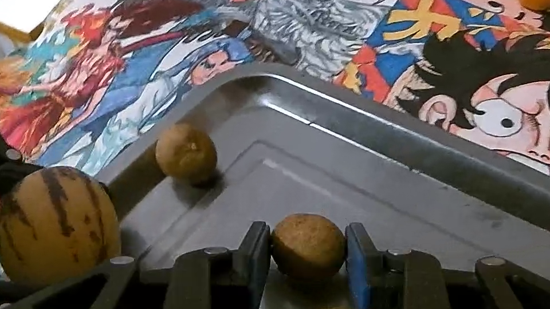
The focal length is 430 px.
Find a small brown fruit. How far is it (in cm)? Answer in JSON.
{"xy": [307, 247], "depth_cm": 13.4}
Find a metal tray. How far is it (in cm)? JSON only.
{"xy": [502, 194], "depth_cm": 18.3}
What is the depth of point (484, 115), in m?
0.224
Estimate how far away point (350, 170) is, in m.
0.206
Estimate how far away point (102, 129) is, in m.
0.238
